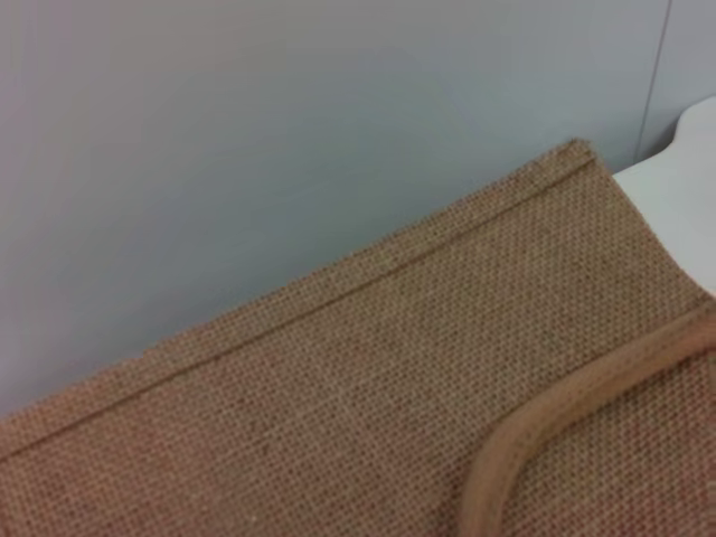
Depth reading at the spot at [405, 82] in millimeters? 293mm.
which one is more distant the spot at [557, 97] or the spot at [384, 104] The spot at [557, 97].
The spot at [538, 84] and the spot at [122, 107]: which one is nearer to the camera? The spot at [122, 107].
So how far away from us is the spot at [459, 46] in this picture in millimeters? 299mm.
how far away is the spot at [119, 56] from the camera in this shot
I need it in millimeters. 226mm.
